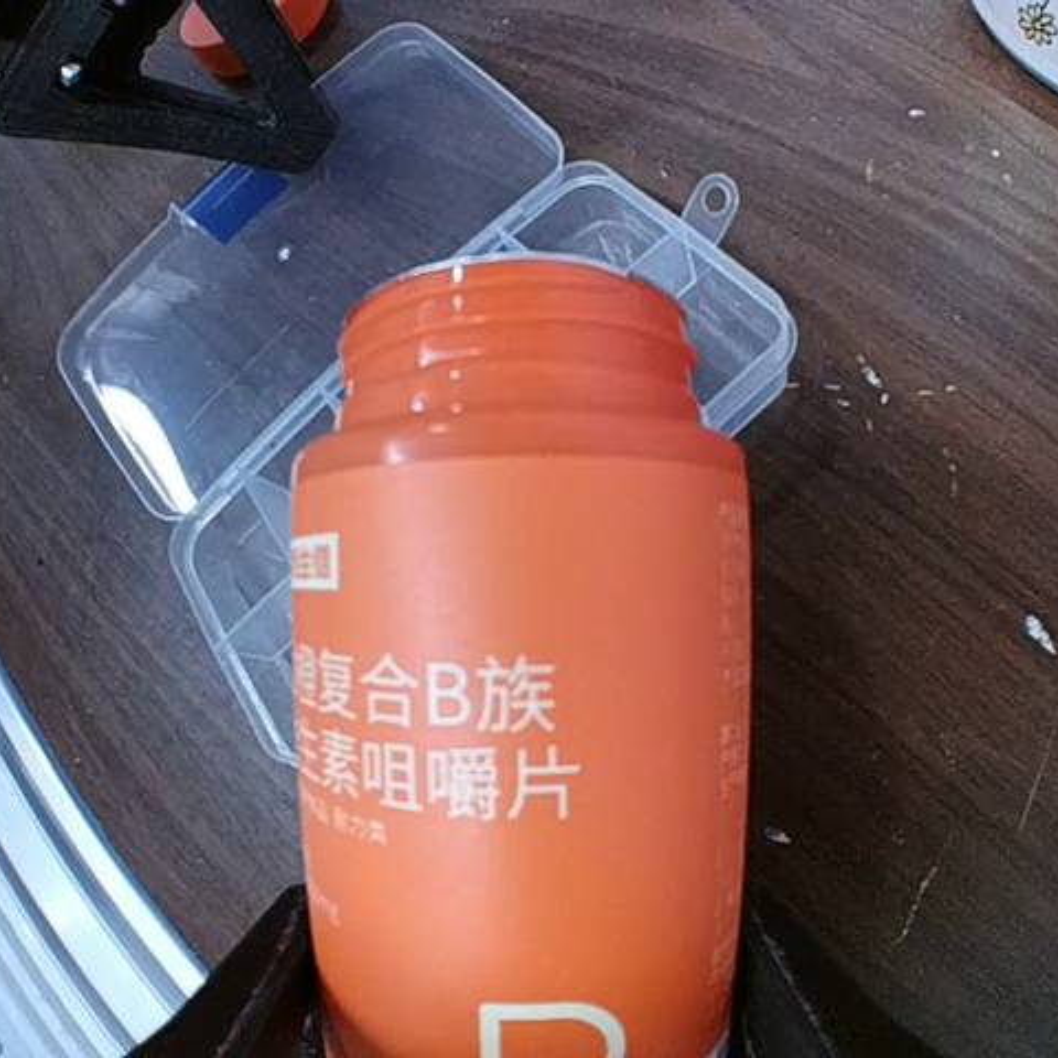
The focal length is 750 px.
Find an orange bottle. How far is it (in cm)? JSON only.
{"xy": [525, 560], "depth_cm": 6.0}
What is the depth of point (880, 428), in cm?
13.6
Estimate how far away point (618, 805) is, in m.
0.06
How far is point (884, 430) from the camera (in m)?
0.14
